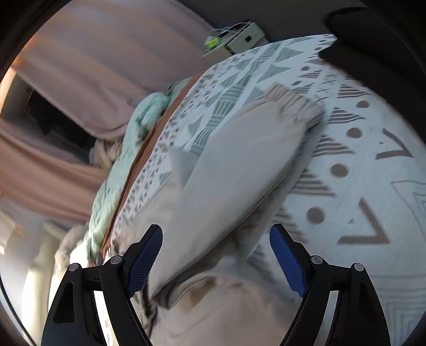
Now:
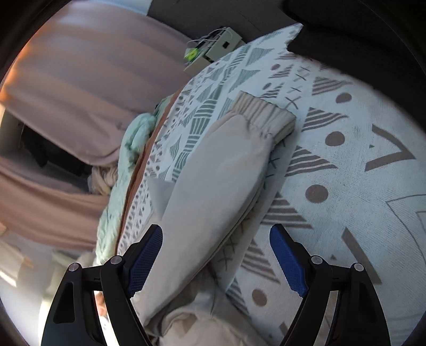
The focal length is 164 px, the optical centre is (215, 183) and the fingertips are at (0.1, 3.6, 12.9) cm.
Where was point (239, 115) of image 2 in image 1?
[272, 102]
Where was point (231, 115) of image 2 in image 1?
[264, 101]
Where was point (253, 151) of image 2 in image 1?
[287, 132]
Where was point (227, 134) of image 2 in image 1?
[259, 117]
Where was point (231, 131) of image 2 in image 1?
[263, 114]
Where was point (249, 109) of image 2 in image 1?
[283, 98]
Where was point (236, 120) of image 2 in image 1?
[269, 106]
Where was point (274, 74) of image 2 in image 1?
[303, 74]
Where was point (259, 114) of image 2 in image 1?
[293, 104]
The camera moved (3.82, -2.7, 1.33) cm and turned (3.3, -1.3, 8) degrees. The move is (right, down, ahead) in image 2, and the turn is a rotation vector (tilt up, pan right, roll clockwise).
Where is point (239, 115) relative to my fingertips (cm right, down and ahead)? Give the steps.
In image 1: (272, 102)
Lens distortion: too large to triangulate
Estimated depth: about 17.2 cm
Right of the camera: about 2.7 cm
Down from the camera: about -7.6 cm
From the fingertips = (right, down, depth) - fingertips = (2.7, -7.6, 17.2) - (0.1, 3.6, 12.9) = (2.6, -11.2, 4.3) cm
Between the fingers? no
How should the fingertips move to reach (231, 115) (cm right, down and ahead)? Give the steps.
In image 1: (264, 101)
Lens distortion: too large to triangulate
Estimated depth: about 18.4 cm
Right of the camera: about 1.9 cm
Down from the camera: about -8.2 cm
From the fingertips = (right, down, depth) - fingertips = (1.9, -8.2, 18.4) - (0.1, 3.6, 12.9) = (1.8, -11.8, 5.5) cm
Between the fingers? no
